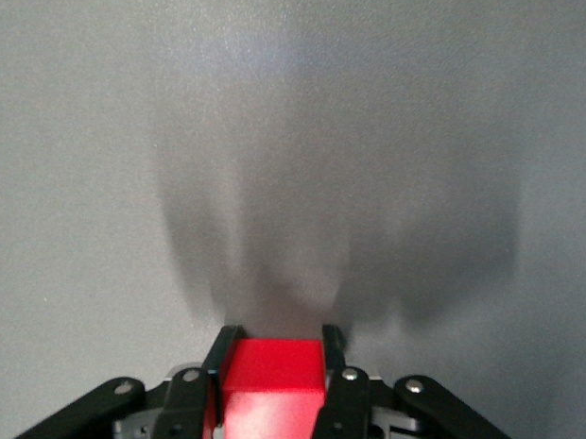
Q1. camera to the spot at pixel <99, 421> distance pls
In inches, please.
A1. 3.8in

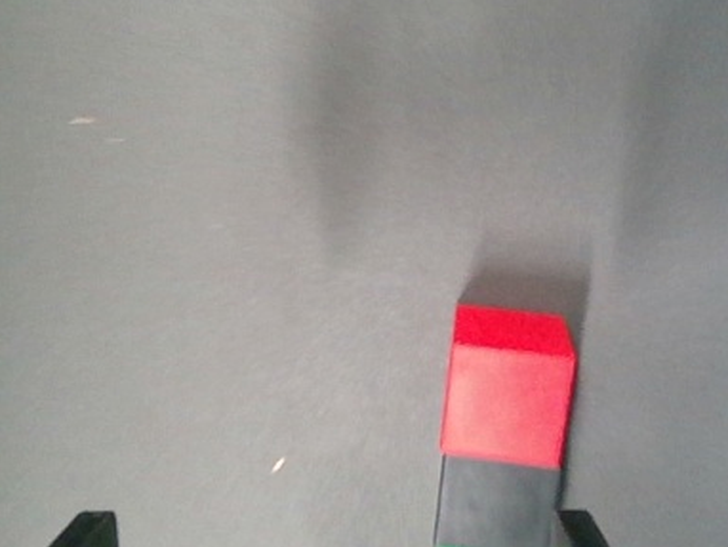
Q2. camera to the spot at pixel <437, 500> distance pls
In inches, please.
A2. 10.3in

